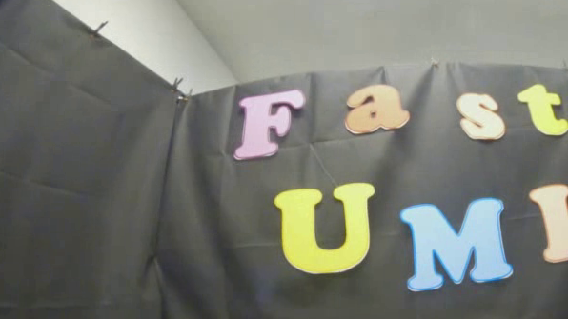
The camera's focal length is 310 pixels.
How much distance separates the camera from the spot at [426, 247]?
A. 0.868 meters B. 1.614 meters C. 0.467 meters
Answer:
A
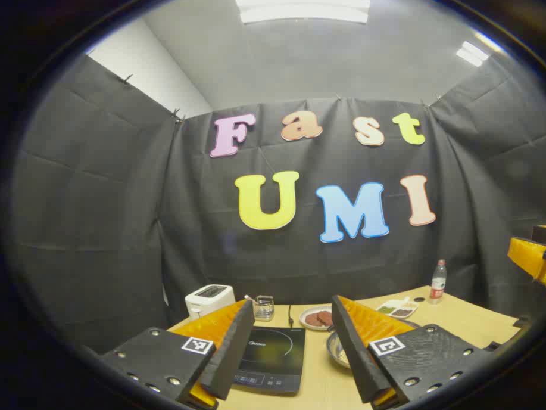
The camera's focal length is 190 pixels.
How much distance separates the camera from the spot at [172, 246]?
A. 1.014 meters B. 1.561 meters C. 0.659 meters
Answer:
A
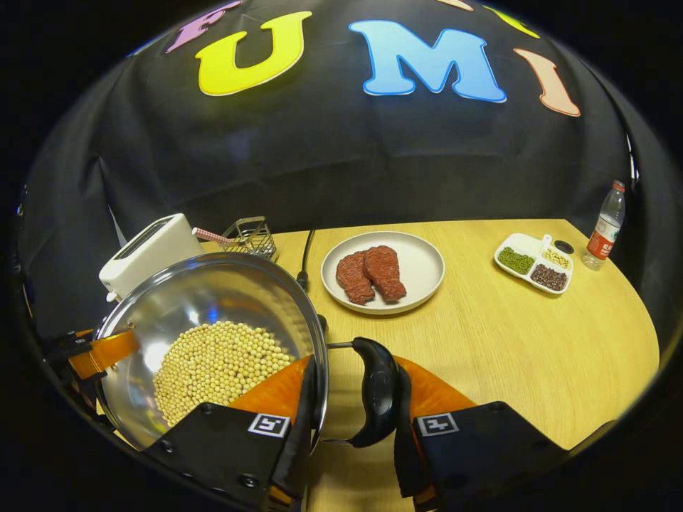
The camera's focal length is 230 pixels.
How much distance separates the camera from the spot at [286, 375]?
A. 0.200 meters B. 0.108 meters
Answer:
B
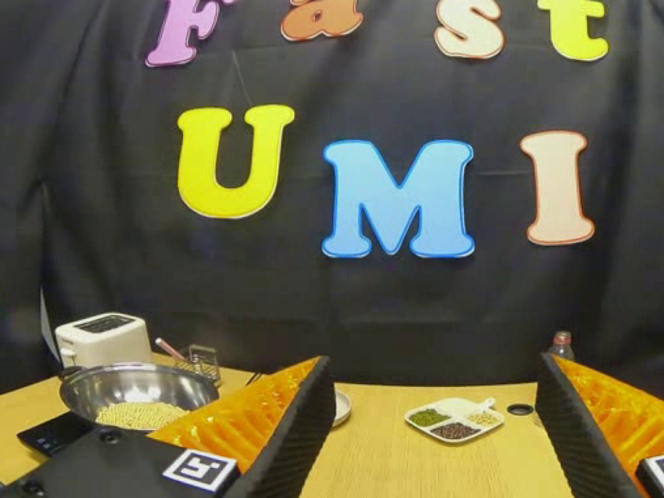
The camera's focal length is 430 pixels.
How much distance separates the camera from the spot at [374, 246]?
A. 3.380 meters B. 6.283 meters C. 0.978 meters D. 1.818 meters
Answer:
C
